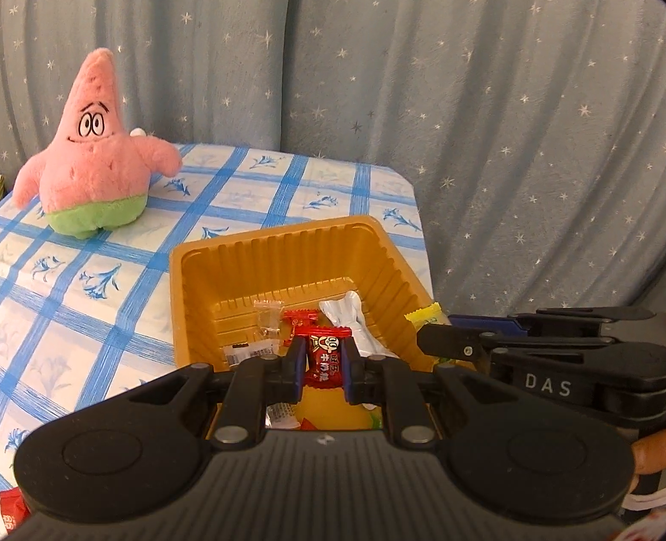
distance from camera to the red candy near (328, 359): 14.1 cm
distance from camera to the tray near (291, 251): 32.1 cm
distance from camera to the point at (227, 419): 6.5 cm
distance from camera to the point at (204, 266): 28.7 cm
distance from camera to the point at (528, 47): 42.6 cm
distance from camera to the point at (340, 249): 34.4 cm
